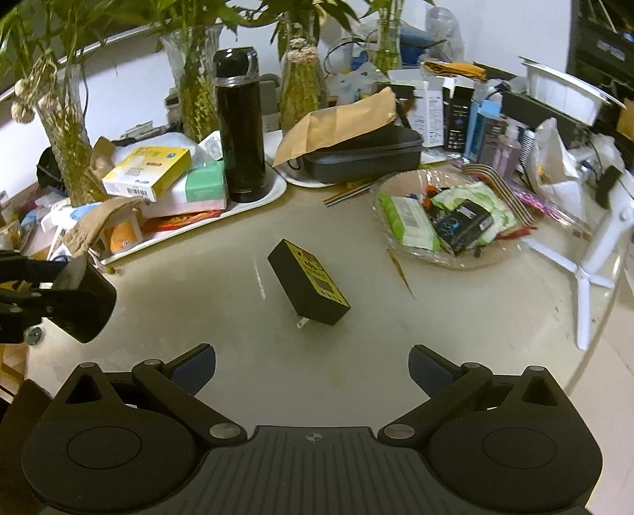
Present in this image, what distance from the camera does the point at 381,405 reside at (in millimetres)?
235

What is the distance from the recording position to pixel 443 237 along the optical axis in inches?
13.65

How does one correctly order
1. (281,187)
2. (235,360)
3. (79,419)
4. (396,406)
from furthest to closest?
(281,187)
(235,360)
(396,406)
(79,419)

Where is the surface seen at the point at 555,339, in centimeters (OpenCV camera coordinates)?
(29.3, 7.7, 26.4)

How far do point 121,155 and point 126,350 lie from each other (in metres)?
0.382

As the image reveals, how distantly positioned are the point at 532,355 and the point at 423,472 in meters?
0.312

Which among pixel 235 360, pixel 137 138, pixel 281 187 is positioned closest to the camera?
pixel 235 360

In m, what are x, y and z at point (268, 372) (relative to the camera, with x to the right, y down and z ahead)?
(-0.041, 0.089, 0.260)

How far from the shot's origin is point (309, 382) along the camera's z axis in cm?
25.3

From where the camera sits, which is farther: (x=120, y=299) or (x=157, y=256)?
(x=157, y=256)

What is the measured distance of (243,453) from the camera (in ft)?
0.158

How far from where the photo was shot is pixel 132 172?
35.8 centimetres

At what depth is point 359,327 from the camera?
0.966 ft

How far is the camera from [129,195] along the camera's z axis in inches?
14.11

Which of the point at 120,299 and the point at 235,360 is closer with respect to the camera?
the point at 235,360

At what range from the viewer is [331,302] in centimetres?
26.4

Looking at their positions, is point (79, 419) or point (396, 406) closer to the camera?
point (79, 419)

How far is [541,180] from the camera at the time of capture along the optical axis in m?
0.417

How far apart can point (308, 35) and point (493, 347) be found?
50.9 cm

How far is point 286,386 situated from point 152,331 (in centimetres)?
16.2

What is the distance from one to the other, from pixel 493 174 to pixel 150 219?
56.7cm

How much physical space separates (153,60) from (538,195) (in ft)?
3.674

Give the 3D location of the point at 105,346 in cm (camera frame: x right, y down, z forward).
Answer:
(-23.7, 8.1, 27.2)
